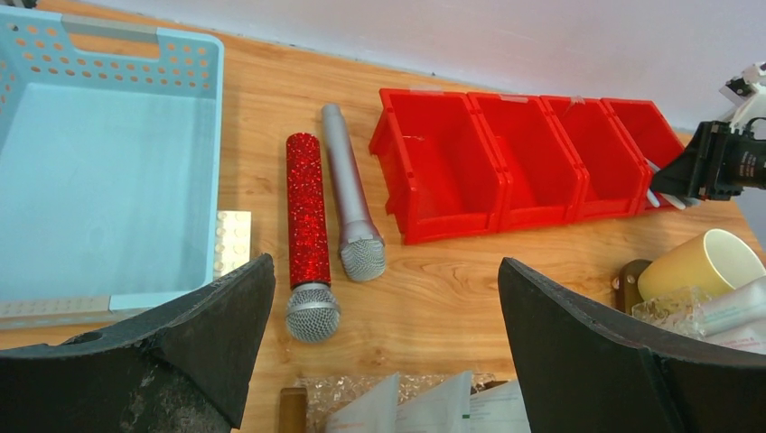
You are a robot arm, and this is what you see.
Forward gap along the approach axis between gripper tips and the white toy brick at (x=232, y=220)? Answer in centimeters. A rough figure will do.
14 cm
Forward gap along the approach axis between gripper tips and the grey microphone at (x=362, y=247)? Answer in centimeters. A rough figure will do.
14 cm
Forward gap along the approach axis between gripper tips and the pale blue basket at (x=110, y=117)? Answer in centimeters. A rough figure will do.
27 cm
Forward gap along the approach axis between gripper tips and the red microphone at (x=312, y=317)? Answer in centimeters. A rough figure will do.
7 cm
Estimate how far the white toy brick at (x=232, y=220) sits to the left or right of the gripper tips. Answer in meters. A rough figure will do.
0.14 m left
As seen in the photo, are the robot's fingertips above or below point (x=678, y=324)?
above
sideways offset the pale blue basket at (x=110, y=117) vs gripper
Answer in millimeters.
305 mm left
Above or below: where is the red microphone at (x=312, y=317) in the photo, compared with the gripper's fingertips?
below
